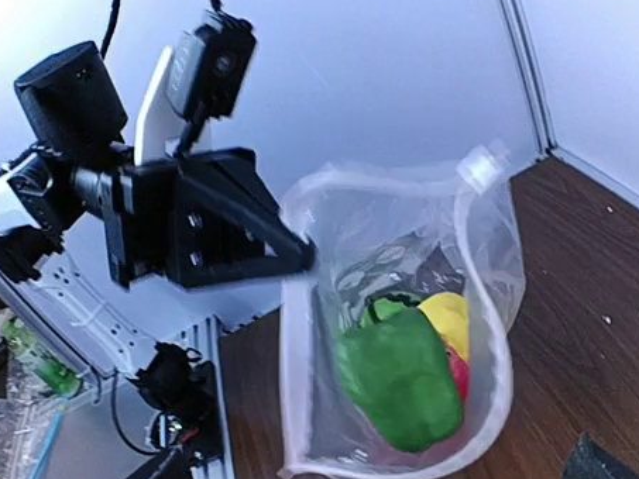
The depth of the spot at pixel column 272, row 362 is 72.8 cm.
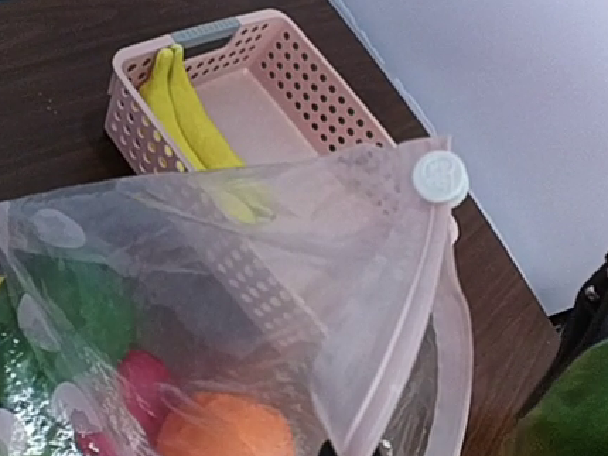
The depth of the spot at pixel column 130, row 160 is 37.8 cm.
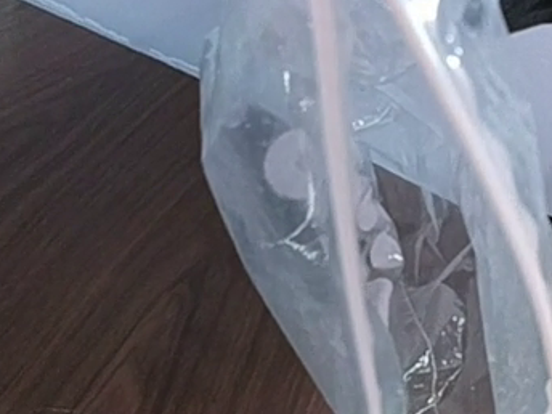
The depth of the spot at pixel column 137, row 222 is 37.4 cm.
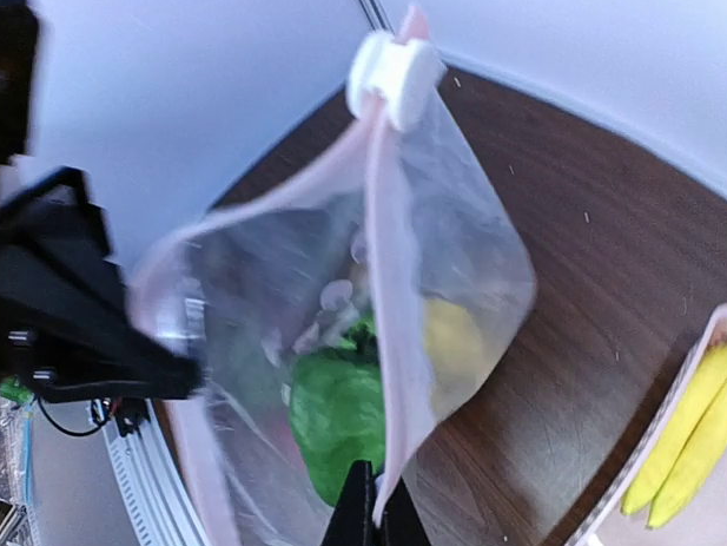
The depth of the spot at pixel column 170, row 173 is 62.0 cm.
